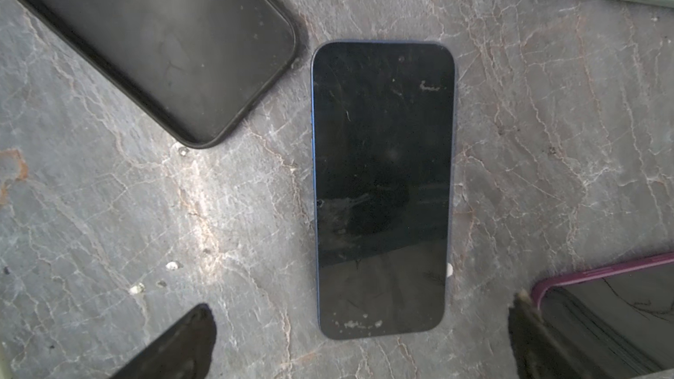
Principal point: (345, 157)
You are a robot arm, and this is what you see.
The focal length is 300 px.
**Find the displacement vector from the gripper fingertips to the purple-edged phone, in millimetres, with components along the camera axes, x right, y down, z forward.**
(189, 45, 93)

